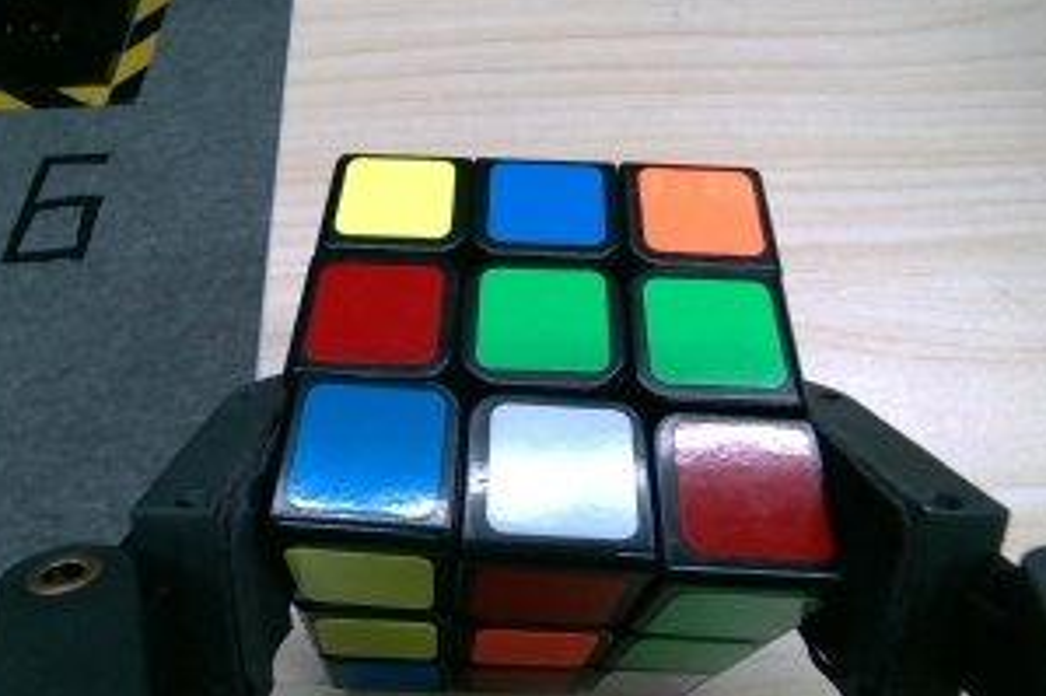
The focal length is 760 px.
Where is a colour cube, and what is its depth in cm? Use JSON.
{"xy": [547, 529], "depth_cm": 6.8}
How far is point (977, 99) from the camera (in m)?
0.19
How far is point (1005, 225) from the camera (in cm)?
17.0
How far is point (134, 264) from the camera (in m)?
1.00
